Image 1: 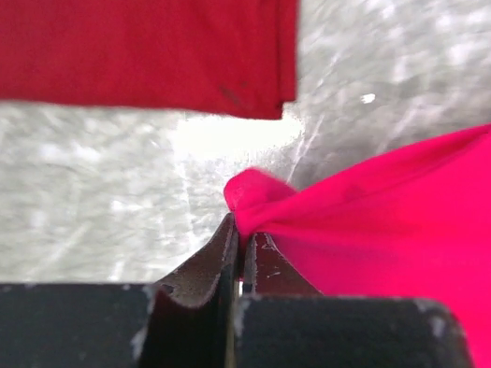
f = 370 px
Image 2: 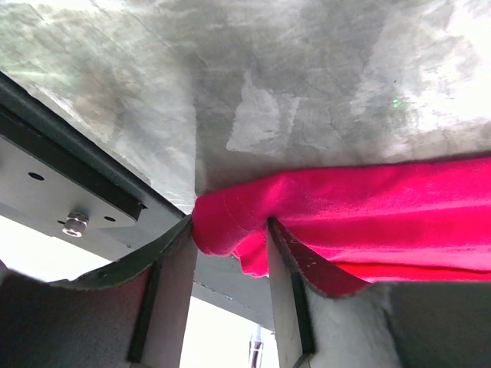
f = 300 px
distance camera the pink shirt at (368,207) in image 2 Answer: It's roughly 11.1 cm from the lens.
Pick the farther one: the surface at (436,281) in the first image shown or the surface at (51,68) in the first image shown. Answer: The surface at (51,68) in the first image shown is more distant.
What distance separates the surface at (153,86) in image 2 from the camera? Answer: Its depth is about 8.7 cm.
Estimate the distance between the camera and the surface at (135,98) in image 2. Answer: 9.2 cm, roughly.
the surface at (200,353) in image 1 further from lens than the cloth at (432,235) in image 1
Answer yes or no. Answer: no
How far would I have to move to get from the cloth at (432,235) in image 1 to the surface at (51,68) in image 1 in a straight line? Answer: Close to 27.1 cm.
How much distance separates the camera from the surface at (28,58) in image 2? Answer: Depth: 8.5 cm.
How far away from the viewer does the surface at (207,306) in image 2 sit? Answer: 39.5 cm, roughly.
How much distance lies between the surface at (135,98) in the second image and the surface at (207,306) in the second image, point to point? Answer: approx 35.5 cm
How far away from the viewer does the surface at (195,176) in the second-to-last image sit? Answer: I'd estimate 27.9 cm.
